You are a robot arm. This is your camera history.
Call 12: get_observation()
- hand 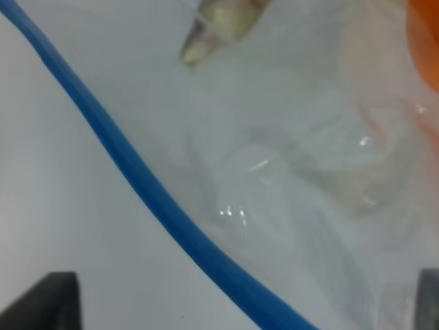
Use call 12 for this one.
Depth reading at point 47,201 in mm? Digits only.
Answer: 434
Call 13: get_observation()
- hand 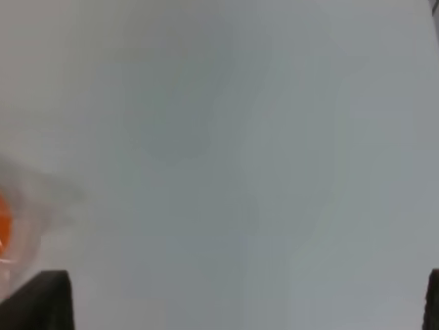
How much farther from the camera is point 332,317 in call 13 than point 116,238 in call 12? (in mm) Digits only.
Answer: 105
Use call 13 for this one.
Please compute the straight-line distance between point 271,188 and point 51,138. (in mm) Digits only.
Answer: 215
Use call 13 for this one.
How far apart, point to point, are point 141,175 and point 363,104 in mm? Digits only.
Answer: 233
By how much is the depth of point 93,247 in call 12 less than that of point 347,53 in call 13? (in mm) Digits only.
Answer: 215
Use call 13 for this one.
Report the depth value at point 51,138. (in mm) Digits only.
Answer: 566
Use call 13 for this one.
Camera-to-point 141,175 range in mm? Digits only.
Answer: 551
